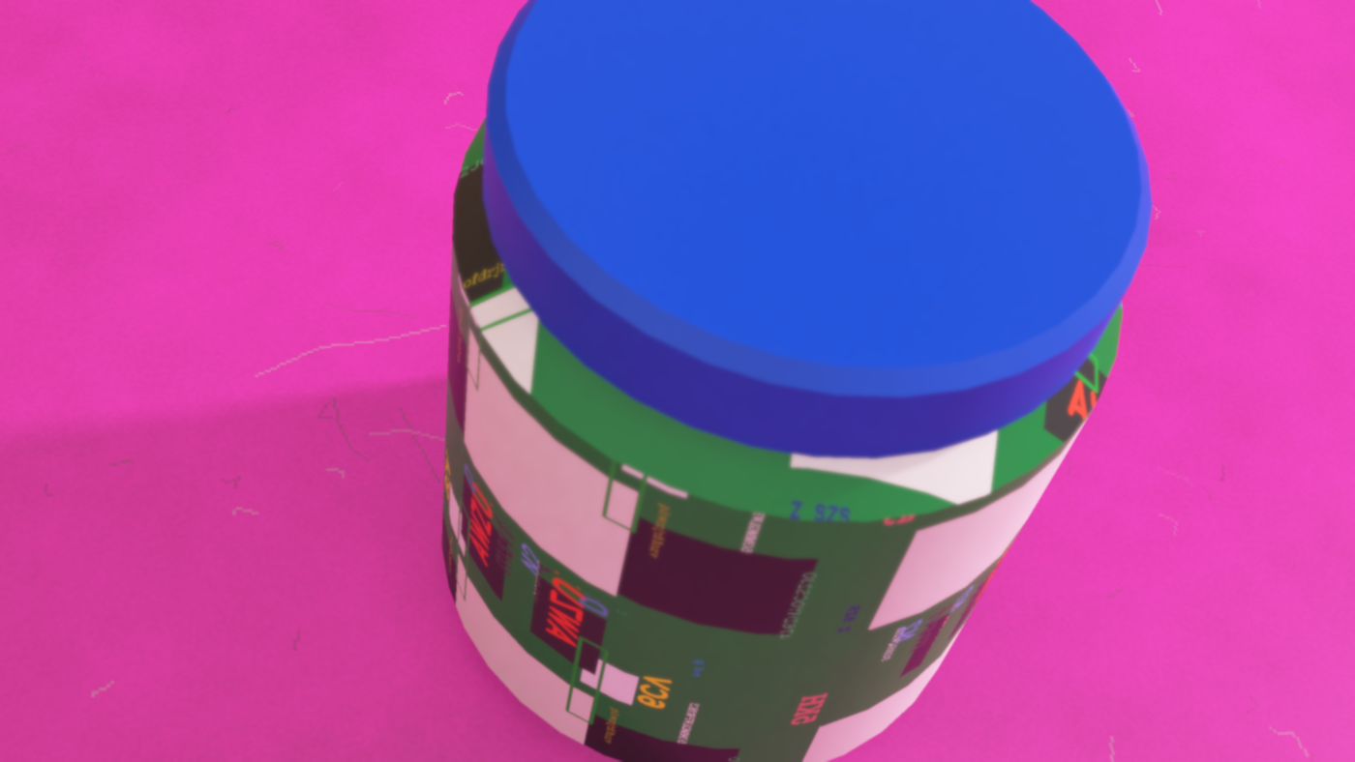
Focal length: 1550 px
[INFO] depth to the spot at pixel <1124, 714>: 24.2 cm
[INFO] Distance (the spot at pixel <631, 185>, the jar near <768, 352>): 2.5 cm
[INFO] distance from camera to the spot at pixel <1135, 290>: 29.7 cm
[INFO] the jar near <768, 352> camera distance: 15.1 cm
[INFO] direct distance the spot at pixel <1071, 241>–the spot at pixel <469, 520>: 8.7 cm
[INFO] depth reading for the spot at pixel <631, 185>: 16.2 cm
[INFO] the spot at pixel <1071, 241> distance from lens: 16.6 cm
